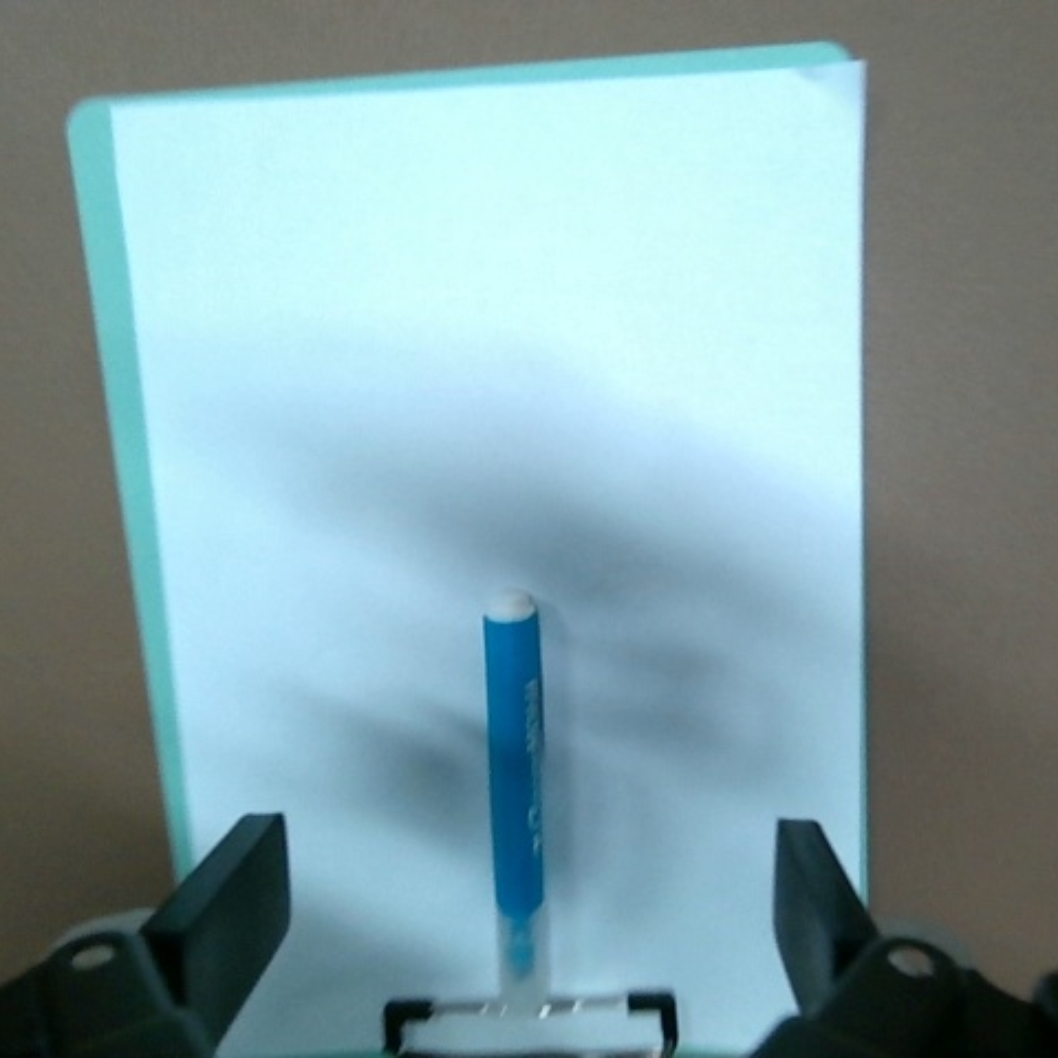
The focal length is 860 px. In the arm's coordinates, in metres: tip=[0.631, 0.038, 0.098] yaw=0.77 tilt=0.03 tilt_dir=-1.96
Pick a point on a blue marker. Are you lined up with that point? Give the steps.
Blue marker: pixel (514, 759)
Going straight down, the gripper lands at: (567, 686)
Gap right in the picture ≈ -0.015 m
Gap up in the picture ≈ -0.017 m
Picture right, in the arm's axes = (cos(yaw), sin(yaw)) = (cos(0.77), sin(0.77)) = (0.718, 0.696)
Picture up, in the arm's axes = (-sin(yaw), cos(yaw)) = (-0.696, 0.718)
Move = gap right × picture right + gap up × picture up = -0.015 × (0.718, 0.696) + (-0.017) × (-0.696, 0.718) = (0.001, -0.023) m
Goal = tip + move = (0.631, 0.038) + (0.001, -0.023) = (0.632, 0.015) m
Distance to move = √(0.001² + (-0.023)²) = 0.023 m
Lined up (within 0.02 m)? 0.023 ≥ 0.02, so no
